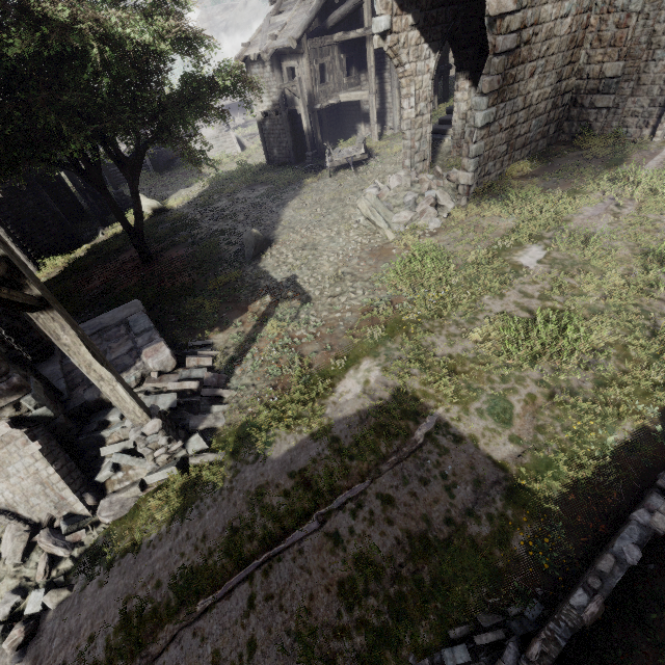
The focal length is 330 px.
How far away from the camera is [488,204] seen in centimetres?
1072

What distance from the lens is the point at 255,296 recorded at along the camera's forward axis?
10.5 metres

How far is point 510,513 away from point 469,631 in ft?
5.11

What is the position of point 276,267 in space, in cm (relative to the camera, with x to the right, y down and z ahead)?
(-192, -225, 1151)

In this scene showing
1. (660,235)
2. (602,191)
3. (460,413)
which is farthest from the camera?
(602,191)

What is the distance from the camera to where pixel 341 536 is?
5.08 meters

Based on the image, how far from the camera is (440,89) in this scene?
32.0 meters

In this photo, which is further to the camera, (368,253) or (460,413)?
(368,253)

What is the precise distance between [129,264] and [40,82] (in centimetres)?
766

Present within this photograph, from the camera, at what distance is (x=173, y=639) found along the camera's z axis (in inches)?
183

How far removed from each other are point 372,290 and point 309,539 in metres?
6.23

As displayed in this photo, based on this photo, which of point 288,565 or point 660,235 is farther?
point 660,235

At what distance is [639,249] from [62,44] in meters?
14.2

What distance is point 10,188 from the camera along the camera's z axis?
1561 cm

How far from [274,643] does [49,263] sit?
789 inches

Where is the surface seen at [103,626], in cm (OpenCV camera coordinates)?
(-338, 433, 491)

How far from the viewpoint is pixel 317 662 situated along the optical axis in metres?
4.08

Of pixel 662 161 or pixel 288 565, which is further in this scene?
pixel 662 161

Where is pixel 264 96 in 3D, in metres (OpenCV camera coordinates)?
(-4.31, -14.97, 21.06)

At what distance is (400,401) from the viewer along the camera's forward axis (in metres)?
6.50

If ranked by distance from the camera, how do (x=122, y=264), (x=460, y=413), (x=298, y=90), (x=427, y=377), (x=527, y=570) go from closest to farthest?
1. (x=527, y=570)
2. (x=460, y=413)
3. (x=427, y=377)
4. (x=122, y=264)
5. (x=298, y=90)

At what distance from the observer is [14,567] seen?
221 inches

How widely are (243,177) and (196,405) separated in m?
17.9
